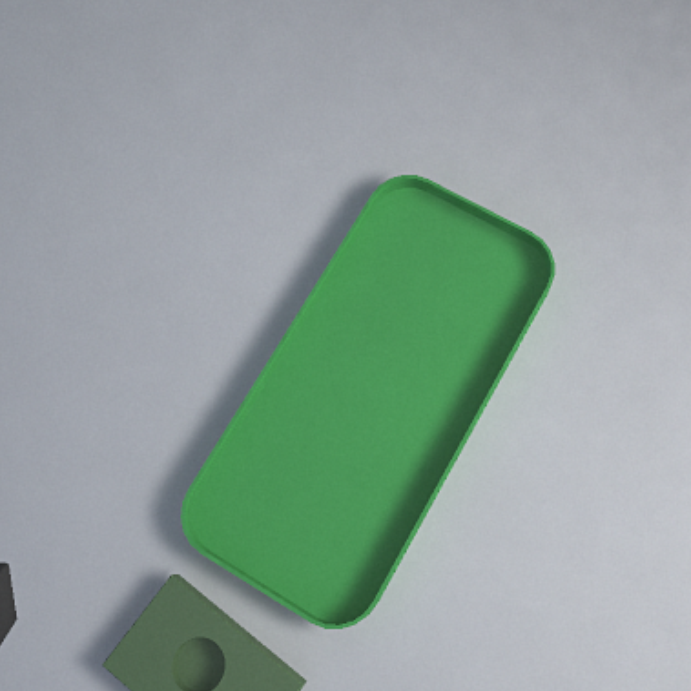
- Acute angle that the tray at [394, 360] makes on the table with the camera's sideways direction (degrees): 59
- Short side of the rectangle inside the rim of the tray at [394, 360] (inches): 4
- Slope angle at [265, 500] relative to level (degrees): 0
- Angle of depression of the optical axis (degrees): 75
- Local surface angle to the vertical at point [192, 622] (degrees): 90
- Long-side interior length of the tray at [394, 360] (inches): 8
